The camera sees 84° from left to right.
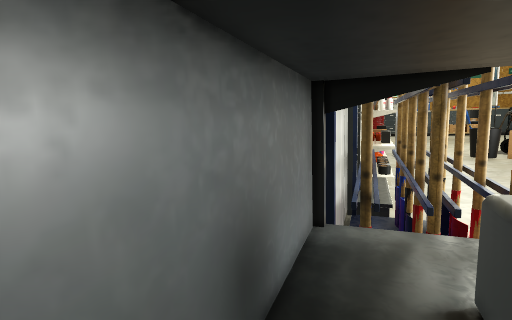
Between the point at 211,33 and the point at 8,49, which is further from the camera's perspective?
the point at 211,33

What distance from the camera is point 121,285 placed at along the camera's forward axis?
17.0cm

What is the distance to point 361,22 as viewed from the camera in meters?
0.269

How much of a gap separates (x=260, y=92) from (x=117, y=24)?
0.757 ft

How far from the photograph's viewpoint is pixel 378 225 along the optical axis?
2057mm

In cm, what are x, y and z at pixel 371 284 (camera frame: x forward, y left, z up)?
(48.0, -19.5, -21.0)

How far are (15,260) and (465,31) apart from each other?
42.5 centimetres

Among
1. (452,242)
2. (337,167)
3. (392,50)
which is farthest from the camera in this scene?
(337,167)

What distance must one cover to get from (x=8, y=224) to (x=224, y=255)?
0.201 m

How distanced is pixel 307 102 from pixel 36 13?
22.82 inches

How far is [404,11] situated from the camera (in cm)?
24.4

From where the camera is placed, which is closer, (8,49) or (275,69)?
(8,49)

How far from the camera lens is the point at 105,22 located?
0.157m

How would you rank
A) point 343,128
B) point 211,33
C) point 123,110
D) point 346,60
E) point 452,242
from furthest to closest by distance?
point 343,128 → point 452,242 → point 346,60 → point 211,33 → point 123,110

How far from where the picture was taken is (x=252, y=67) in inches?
13.82

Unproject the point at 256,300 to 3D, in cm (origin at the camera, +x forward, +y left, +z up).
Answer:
(37.8, -0.1, -18.7)

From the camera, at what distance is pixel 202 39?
247 millimetres

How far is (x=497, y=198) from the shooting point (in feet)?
1.196

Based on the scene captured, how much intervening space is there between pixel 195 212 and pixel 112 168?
9.3 cm

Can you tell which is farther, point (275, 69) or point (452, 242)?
point (452, 242)

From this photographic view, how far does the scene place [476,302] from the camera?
39.9 cm

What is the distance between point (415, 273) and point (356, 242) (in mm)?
146

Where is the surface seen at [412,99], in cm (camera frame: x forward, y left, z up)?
(137.2, -75.4, 29.2)
